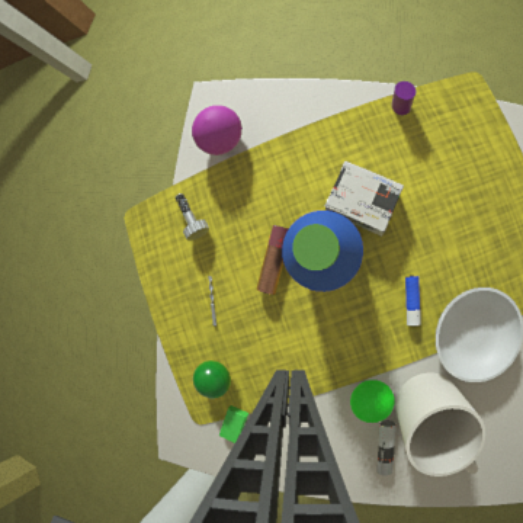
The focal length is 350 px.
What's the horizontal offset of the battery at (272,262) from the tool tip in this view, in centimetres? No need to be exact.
3 cm left to line up with the battery at (272,262).
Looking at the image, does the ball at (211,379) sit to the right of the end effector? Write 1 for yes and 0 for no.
0
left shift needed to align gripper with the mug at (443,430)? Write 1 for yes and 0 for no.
0
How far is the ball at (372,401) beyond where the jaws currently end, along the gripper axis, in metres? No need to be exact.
Estimated 0.13 m.
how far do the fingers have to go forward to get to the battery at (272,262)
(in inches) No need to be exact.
Approximately 9 in.
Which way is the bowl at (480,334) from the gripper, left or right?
Hmm, right.
